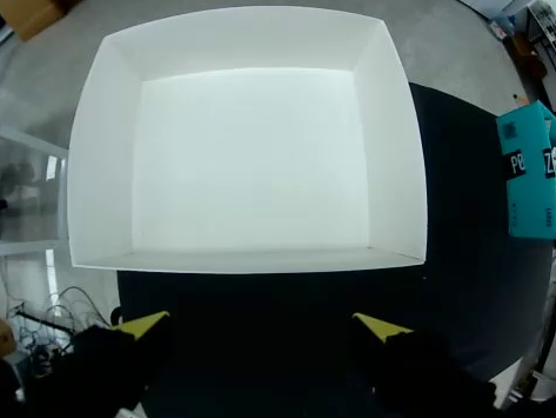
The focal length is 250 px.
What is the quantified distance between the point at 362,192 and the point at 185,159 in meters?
0.271

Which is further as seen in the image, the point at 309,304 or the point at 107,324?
the point at 107,324

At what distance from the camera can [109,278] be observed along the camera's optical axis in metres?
1.062

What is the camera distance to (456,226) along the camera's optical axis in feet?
1.235

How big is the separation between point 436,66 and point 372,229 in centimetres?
172.7

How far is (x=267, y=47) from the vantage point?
322 millimetres

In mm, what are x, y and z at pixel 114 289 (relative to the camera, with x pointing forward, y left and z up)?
(1063, 871, -414)

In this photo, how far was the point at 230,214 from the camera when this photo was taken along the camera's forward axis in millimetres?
347

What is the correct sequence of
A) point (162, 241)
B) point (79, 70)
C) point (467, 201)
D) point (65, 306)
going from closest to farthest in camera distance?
1. point (162, 241)
2. point (467, 201)
3. point (65, 306)
4. point (79, 70)

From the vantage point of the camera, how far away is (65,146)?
1130 millimetres

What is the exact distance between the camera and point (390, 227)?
295 millimetres

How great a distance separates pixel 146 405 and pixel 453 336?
0.636 metres

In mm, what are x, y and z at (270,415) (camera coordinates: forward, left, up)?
(331, 4, -367)

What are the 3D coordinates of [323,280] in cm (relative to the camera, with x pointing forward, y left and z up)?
(35.2, -6.9, -10.5)

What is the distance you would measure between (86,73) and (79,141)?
67.57 inches

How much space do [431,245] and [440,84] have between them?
1.544m

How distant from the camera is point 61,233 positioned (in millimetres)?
988

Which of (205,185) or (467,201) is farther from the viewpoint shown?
(467,201)

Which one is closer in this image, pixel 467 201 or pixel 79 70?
pixel 467 201

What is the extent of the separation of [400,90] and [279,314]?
34.6 centimetres

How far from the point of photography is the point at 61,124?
113.4 cm

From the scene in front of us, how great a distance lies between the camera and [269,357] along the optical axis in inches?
13.37

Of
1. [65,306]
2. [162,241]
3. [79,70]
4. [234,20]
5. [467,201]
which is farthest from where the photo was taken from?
[79,70]
